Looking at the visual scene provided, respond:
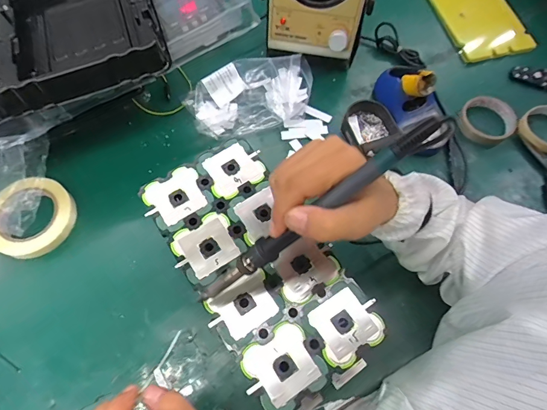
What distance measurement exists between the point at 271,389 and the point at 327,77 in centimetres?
50.2

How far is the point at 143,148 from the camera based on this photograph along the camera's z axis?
592mm

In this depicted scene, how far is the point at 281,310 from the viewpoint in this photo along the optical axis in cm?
36.0

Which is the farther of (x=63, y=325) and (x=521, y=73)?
(x=521, y=73)

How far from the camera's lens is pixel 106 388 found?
45.3 centimetres

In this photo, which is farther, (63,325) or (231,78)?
(231,78)

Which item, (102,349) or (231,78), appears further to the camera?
(231,78)

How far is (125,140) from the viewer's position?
0.596 meters

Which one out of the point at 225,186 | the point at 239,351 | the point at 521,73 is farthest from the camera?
the point at 521,73

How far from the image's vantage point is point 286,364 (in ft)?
1.111

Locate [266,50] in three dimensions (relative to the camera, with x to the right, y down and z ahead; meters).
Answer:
(-0.012, -0.269, 0.643)

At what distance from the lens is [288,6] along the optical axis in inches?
21.53

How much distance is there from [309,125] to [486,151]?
0.953 feet

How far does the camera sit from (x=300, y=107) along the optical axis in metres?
0.618

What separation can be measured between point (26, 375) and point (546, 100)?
95.2 cm

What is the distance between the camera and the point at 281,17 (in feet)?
1.848

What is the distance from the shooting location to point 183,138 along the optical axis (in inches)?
23.37

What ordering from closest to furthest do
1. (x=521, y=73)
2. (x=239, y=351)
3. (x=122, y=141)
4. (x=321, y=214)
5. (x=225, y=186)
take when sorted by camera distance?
1. (x=321, y=214)
2. (x=239, y=351)
3. (x=225, y=186)
4. (x=122, y=141)
5. (x=521, y=73)

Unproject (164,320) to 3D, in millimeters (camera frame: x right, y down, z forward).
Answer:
(-142, 151, 482)

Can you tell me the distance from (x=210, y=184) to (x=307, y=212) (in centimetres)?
18.3

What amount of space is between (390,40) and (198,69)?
0.339 meters

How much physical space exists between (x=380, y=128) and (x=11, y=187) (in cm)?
56.3

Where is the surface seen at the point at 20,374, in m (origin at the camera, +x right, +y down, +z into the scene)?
(-0.315, 0.211, 0.459)
